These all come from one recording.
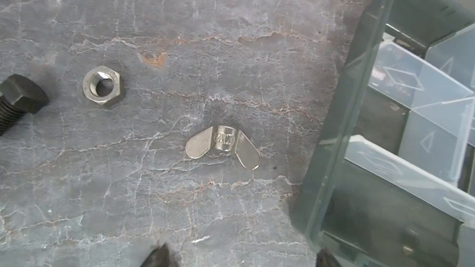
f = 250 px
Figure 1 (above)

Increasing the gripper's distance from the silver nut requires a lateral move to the right.
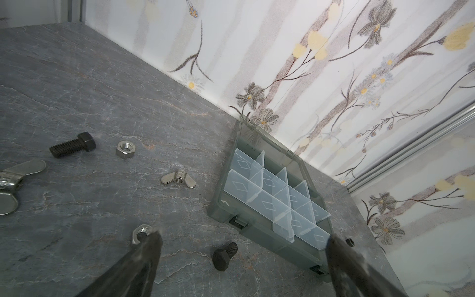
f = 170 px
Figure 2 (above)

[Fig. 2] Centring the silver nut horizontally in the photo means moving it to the right.
